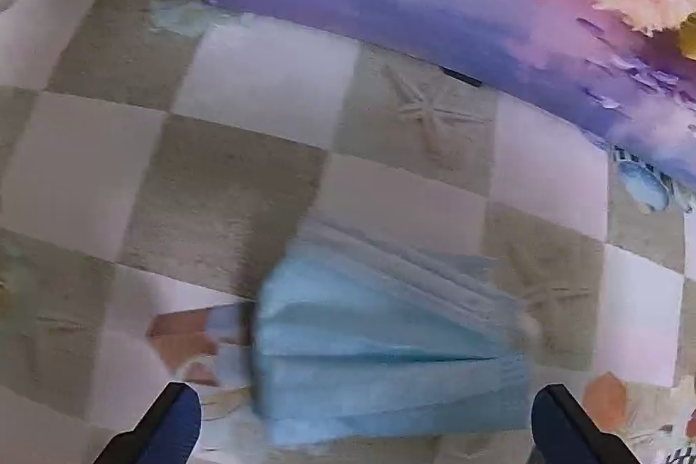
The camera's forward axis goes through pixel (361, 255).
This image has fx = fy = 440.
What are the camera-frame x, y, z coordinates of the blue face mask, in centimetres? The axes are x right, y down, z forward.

(0.8, 2.5, 13.3)

